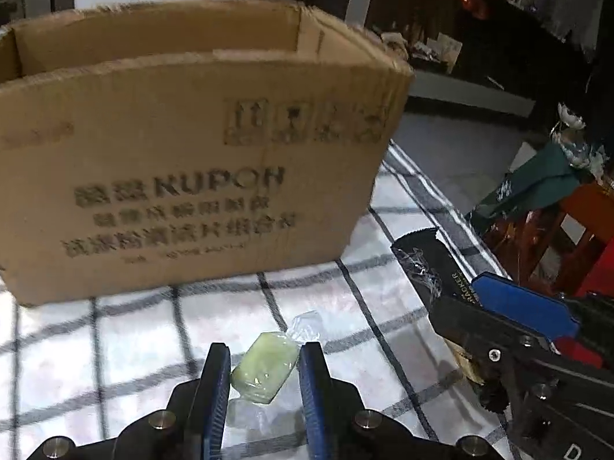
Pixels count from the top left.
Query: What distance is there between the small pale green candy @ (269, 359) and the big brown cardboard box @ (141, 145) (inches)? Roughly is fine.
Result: 4 inches
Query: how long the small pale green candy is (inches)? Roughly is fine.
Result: 1 inch
